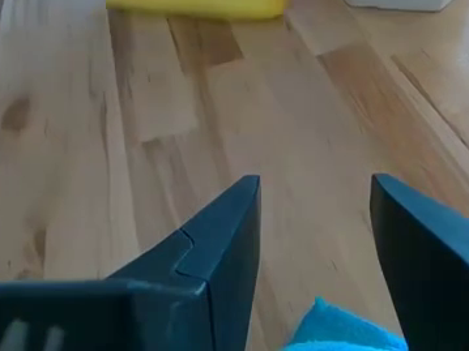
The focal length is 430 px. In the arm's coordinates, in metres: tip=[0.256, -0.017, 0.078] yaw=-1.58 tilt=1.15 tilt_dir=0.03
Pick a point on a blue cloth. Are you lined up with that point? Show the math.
Blue cloth: pixel (332, 332)
Spot straight below the gripper: (327, 304)
Offset right in the picture ≈ 0.001 m
Offset up in the picture ≈ -0.009 m
Picture right, in the arm's axes = (cos(yaw), sin(yaw)) = (cos(-1.58), sin(-1.58)) = (-0.009, -1.000)
Picture up, in the arm's axes = (-sin(yaw), cos(yaw)) = (1.000, -0.009)
Move = offset right * picture right + offset up * picture up = 0.001 * (-0.009, -1.000) + (-0.009) * (1.000, -0.009) = (-0.009, -0.001) m
Goal = tip + move = (0.256, -0.017) + (-0.009, -0.001) = (0.247, -0.018) m
Distance to move = sqrt((-0.009)^2 + (-0.001)^2) = 0.009 m
Lined up (within 0.02 m)? 0.009 < 0.02, so yes
